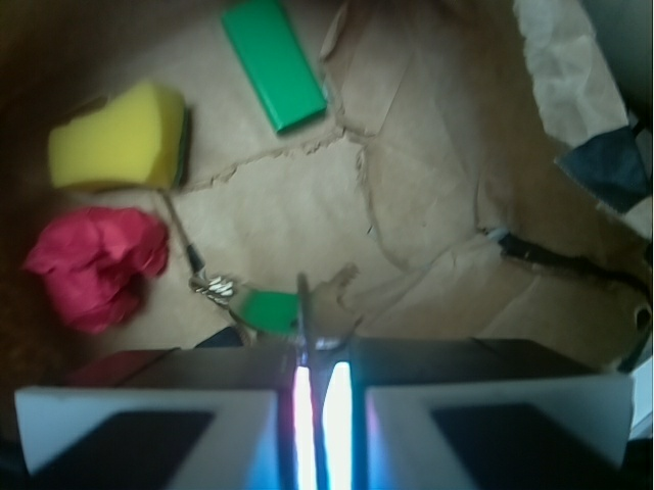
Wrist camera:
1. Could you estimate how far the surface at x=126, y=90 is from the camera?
16.8 cm
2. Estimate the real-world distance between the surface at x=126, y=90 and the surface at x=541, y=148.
20.2 cm
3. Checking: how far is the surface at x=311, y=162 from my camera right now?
18.2 cm
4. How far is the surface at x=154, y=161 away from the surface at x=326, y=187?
8.6 cm
